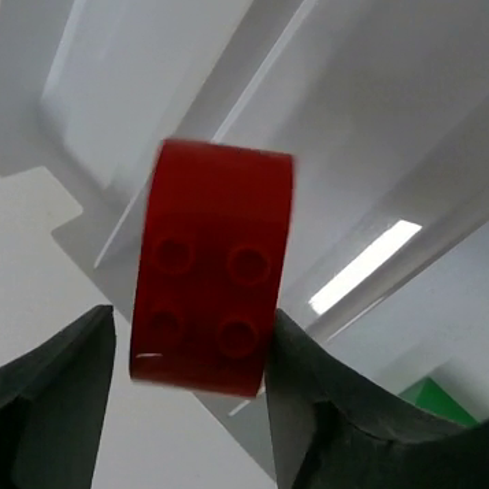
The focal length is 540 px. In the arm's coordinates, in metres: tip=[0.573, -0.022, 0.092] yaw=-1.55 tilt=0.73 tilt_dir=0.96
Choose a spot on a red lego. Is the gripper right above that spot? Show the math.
Red lego: at (212, 285)
Going straight down, the gripper lands at: (186, 319)
Gap right in the picture ≈ 0.016 m
Gap up in the picture ≈ 0.022 m
Picture right, in the arm's axes = (cos(yaw), sin(yaw)) = (cos(-1.55), sin(-1.55)) = (0.021, -1.000)
Picture up, in the arm's axes = (-sin(yaw), cos(yaw)) = (1.000, 0.021)
Move = gap right * picture right + gap up * picture up = 0.016 * (0.021, -1.000) + 0.022 * (1.000, 0.021) = (0.022, -0.016) m
New position = tip + move = (0.573, -0.022) + (0.022, -0.016) = (0.595, -0.038) m
Length of the move = sqrt(0.022^2 + (-0.016)^2) = 0.027 m
Lined up (within 0.02 m)? 0.027 >= 0.02, so no
